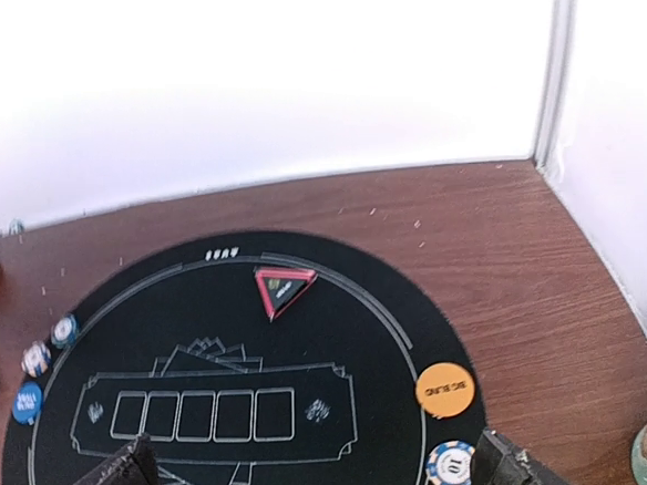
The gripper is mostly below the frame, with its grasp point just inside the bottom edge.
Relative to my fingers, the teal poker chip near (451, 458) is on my right.
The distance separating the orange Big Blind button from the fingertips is 22.7 centimeters.
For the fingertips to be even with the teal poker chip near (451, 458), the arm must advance 10.0 centimeters.
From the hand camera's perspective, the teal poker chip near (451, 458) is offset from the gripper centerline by 14.3 centimeters down.
